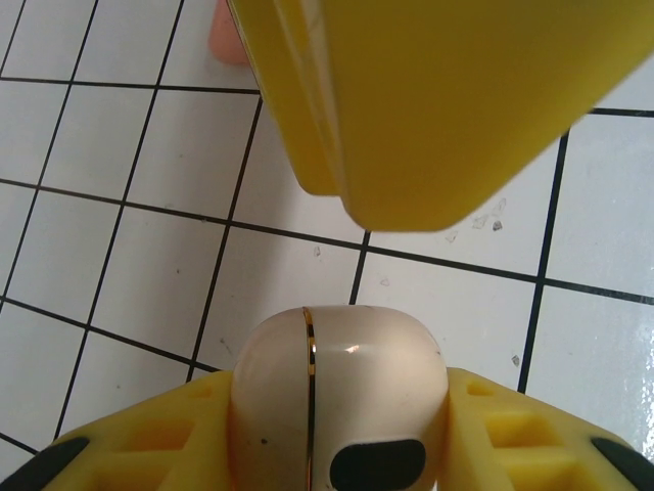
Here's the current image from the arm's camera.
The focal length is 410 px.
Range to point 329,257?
approximately 10.2 in

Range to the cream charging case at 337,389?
approximately 2.8 in

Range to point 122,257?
approximately 12.2 in

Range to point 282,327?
approximately 3.0 in

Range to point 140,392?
approximately 11.2 in

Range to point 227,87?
approximately 12.1 in

